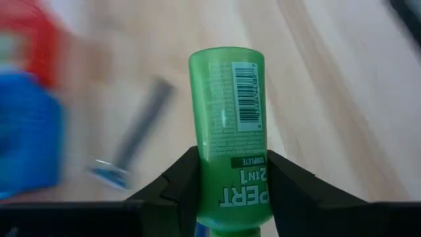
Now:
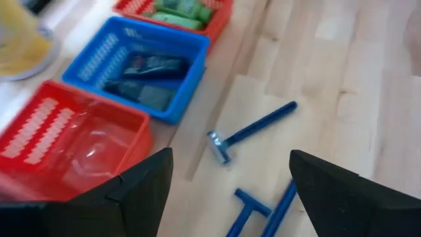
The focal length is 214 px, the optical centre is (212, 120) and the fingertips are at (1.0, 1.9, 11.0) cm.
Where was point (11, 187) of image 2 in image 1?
out of view
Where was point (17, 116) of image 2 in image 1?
out of view
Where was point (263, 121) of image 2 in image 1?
[153, 114]
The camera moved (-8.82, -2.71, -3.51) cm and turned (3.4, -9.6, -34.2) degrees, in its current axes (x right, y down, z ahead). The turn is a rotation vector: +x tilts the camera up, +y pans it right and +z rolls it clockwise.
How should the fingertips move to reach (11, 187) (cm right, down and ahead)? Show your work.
Same point in image 1: out of view, so can't triangulate
Estimated depth ≈ 19.4 cm
Right of the camera ≈ -18.5 cm
Down from the camera ≈ 6.1 cm
From the fingertips = (right, down, depth) - fingertips = (-18.5, 6.1, 19.4) - (1.0, 1.9, 11.0) = (-19.5, 4.2, 8.4) cm
Would the fingertips close on that exact spot? no
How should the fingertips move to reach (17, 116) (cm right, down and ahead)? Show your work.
Same point in image 1: out of view, so can't triangulate
Estimated depth ≈ 23.3 cm
Right of the camera ≈ -21.5 cm
Down from the camera ≈ -0.4 cm
From the fingertips = (right, down, depth) - fingertips = (-21.5, -0.4, 23.3) - (1.0, 1.9, 11.0) = (-22.5, -2.3, 12.3) cm
Would the fingertips close on that exact spot? no
